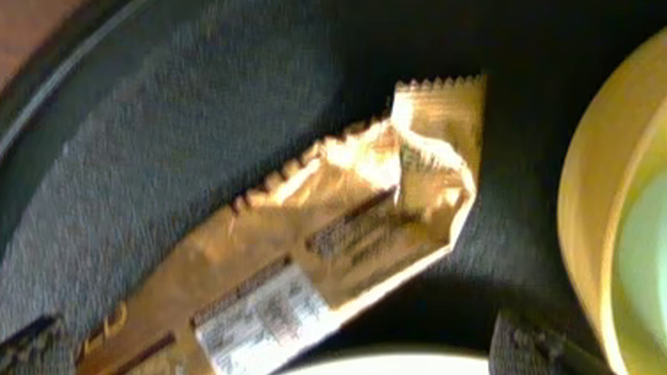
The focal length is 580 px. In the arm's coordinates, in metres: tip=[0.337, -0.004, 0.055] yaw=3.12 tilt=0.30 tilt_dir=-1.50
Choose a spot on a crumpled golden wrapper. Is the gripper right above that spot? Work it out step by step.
Crumpled golden wrapper: pixel (303, 253)
Where the gripper would land: (288, 242)
Gap right in the image ≈ 0.003 m
Gap up in the image ≈ -0.002 m
Image right, in the arm's axes = (cos(yaw), sin(yaw)) = (cos(3.12), sin(3.12)) = (-1.000, 0.022)
Image up, in the arm's axes = (-sin(yaw), cos(yaw)) = (-0.022, -1.000)
Move = gap right * image right + gap up * image up = 0.003 * (-1.000, 0.022) + (-0.002) * (-0.022, -1.000) = (-0.003, 0.002) m
Goal = tip + move = (0.337, -0.004) + (-0.003, 0.002) = (0.334, -0.002) m
Distance to move = sqrt((-0.003)^2 + 0.002^2) = 0.004 m
Lined up (within 0.02 m)? 0.004 < 0.02, so yes
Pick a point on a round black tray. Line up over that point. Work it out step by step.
Round black tray: pixel (163, 32)
Where the gripper would land: (288, 242)
Gap right in the image ≈ -0.033 m
Gap up in the image ≈ 0.052 m
Image right, in the arm's axes = (cos(yaw), sin(yaw)) = (cos(3.12), sin(3.12)) = (-1.000, 0.022)
Image up, in the arm's axes = (-sin(yaw), cos(yaw)) = (-0.022, -1.000)
Move = gap right * image right + gap up * image up = -0.033 * (-1.000, 0.022) + 0.052 * (-0.022, -1.000) = (0.032, -0.053) m
Goal = tip + move = (0.337, -0.004) + (0.032, -0.053) = (0.369, -0.057) m
Distance to move = sqrt(0.032^2 + (-0.053)^2) = 0.062 m
Lined up before the move (within 0.02 m)? 0.062 >= 0.02, so no
